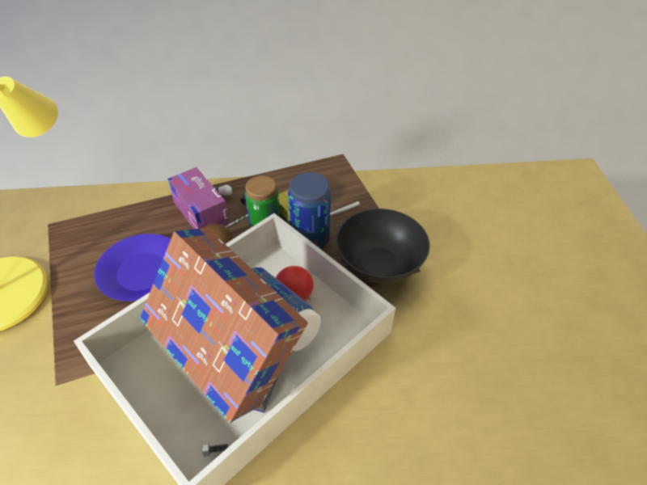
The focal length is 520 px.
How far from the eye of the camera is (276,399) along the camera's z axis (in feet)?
2.63

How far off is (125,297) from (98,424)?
224 mm

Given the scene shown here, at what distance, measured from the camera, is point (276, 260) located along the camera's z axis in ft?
3.25

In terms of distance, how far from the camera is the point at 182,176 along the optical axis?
105.3 cm

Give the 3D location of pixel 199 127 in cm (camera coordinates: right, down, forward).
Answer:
(-55.1, -51.2, 229.3)

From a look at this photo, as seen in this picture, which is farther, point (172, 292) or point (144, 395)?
point (144, 395)

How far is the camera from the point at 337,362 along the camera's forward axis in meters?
0.78

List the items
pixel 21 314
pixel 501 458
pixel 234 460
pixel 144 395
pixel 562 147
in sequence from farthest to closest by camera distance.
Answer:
pixel 562 147, pixel 21 314, pixel 144 395, pixel 501 458, pixel 234 460

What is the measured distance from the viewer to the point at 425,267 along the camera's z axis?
988 millimetres

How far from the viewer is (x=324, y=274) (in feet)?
3.07

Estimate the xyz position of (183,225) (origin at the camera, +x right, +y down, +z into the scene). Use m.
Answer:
(-0.284, -0.034, 1.053)

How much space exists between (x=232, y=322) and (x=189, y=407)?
0.21 meters

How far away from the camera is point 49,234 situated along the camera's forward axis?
40.71 inches

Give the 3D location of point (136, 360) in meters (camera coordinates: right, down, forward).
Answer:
(-0.306, 0.192, 0.844)

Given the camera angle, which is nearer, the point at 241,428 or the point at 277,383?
the point at 241,428

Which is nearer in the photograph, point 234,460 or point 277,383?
point 234,460

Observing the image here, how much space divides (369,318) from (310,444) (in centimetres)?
23.8

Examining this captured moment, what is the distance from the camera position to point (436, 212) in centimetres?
108.9

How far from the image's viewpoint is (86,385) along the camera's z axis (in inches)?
32.18

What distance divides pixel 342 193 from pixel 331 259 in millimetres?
265

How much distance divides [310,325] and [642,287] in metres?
0.64

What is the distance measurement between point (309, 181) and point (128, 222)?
40.1 centimetres

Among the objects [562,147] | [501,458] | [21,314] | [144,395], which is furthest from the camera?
[562,147]
